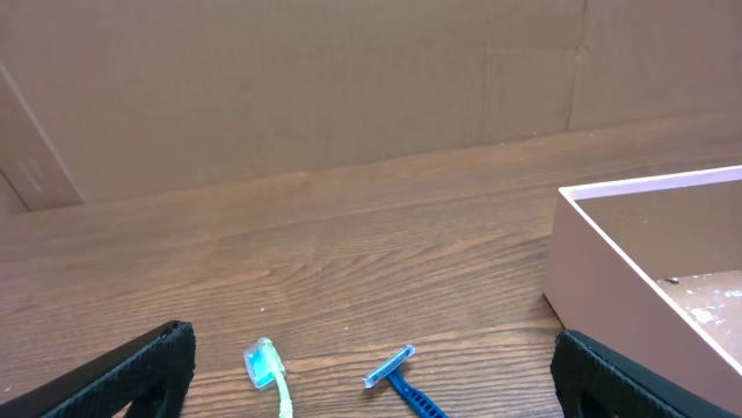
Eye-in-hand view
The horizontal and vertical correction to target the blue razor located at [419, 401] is 3.2 cm right and 15.3 cm down.
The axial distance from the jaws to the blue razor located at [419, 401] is 9.8 cm.
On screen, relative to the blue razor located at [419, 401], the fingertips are higher.
